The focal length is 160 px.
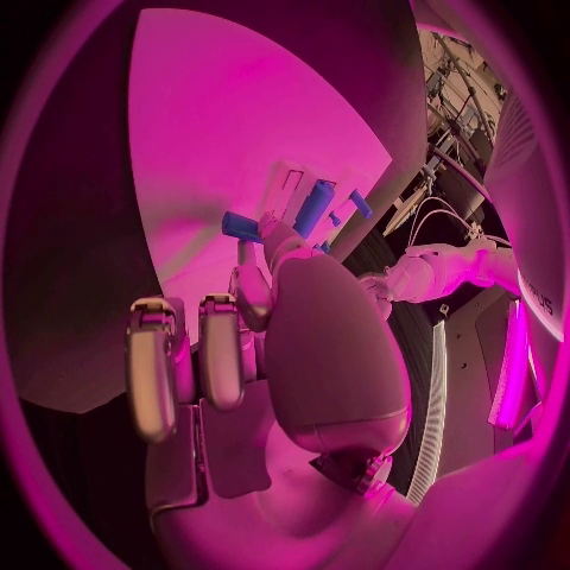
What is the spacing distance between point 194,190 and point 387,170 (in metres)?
0.378

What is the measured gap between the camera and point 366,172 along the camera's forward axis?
0.735 ft

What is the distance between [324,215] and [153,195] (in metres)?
0.227

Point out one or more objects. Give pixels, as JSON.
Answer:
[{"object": "small blue peg", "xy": [241, 225]}]

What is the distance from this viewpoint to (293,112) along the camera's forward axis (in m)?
0.093

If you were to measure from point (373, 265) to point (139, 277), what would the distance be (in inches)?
79.00

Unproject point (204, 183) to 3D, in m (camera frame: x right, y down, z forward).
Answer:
(-0.053, -0.057, 0.097)

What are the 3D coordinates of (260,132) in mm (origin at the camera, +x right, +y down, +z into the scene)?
(-14, -86, 93)

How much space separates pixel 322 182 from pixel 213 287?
17.1cm

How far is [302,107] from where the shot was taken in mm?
92

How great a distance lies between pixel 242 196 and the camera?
12.9 cm

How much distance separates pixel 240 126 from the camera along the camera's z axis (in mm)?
82

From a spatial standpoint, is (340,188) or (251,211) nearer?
(251,211)

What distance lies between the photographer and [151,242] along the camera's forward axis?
0.098m

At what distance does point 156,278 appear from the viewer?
12.8 centimetres

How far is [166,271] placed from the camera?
0.426ft

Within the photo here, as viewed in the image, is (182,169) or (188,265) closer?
(182,169)

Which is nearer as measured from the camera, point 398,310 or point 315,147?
point 315,147
